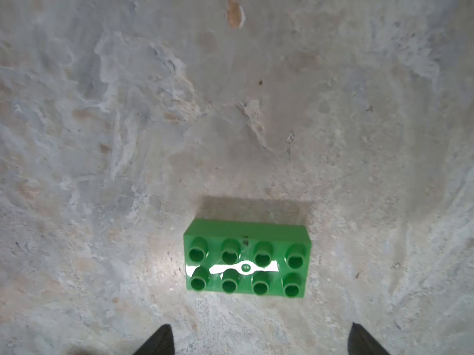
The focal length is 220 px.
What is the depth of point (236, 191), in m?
0.12
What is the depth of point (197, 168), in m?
0.12
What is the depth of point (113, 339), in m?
0.16
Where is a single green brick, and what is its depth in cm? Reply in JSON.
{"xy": [247, 258], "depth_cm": 11.4}
